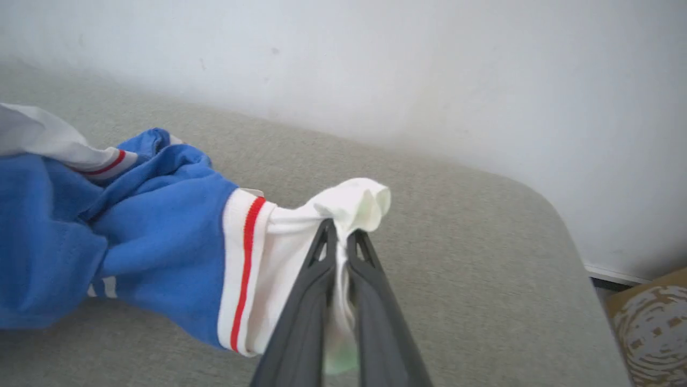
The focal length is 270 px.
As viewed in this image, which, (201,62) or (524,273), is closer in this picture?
(524,273)

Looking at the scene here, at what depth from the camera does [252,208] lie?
124 mm

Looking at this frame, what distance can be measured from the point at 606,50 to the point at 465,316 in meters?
0.357

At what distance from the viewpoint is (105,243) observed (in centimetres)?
12.9

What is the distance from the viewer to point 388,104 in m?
0.404

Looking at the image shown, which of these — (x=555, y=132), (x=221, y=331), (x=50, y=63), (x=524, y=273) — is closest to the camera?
(x=221, y=331)

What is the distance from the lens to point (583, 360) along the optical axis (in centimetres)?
22.0

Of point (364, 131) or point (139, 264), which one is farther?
point (364, 131)

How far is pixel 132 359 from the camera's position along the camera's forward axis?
0.539 feet

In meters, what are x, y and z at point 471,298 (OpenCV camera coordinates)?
(0.115, 0.092, 0.230)

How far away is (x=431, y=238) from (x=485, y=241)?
6.3 centimetres

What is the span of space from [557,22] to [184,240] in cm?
42.2

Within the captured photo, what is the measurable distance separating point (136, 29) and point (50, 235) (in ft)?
1.401

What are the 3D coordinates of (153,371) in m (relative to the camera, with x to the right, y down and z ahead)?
(-0.118, 0.113, 0.163)

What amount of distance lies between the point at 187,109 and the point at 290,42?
166mm

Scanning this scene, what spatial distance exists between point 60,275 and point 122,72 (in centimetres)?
50.1

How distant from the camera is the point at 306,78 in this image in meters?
0.399

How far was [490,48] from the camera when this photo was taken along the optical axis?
0.323 m

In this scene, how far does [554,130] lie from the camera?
0.385m

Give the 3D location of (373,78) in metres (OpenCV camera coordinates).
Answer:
(0.048, -0.165, 0.379)

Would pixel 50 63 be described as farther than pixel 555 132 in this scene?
Yes

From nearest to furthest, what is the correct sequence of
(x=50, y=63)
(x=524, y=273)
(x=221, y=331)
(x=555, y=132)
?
(x=221, y=331), (x=524, y=273), (x=555, y=132), (x=50, y=63)

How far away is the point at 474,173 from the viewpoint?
35.2 centimetres
